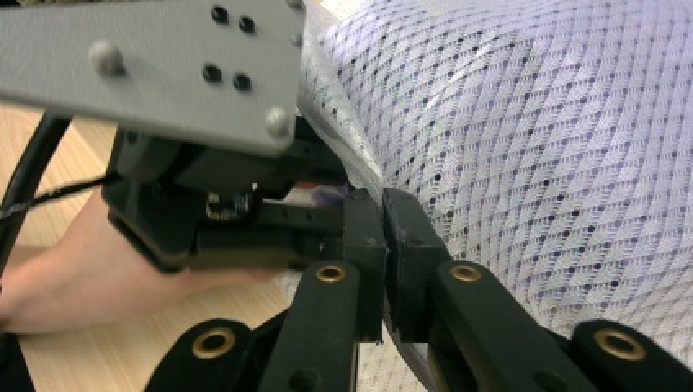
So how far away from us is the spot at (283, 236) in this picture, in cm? 13.3
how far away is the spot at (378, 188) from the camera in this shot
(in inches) 4.8
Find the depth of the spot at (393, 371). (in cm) 16.7
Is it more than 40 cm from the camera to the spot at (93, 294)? no
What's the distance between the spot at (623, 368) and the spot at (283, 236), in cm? 10.4
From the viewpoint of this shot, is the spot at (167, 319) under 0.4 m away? yes
